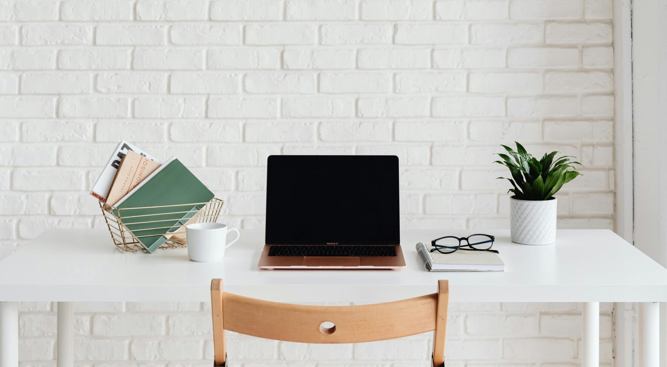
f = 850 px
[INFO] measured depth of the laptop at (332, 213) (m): 1.98
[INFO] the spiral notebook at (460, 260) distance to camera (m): 1.83
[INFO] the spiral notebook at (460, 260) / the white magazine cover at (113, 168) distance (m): 0.82
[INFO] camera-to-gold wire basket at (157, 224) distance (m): 1.94
